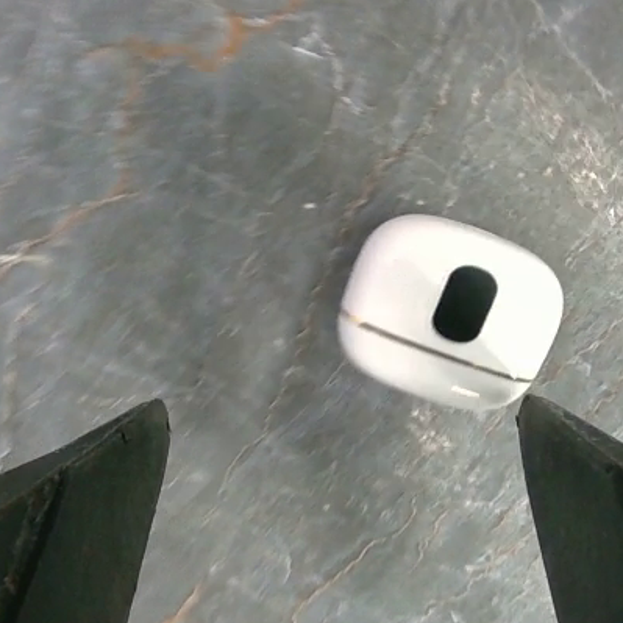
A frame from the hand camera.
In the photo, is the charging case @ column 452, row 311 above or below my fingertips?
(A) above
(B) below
A
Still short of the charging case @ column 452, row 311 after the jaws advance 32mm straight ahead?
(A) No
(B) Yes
A
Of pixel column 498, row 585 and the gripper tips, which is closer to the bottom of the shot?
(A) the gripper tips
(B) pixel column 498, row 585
B
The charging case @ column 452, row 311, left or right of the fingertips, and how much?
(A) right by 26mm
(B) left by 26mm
A
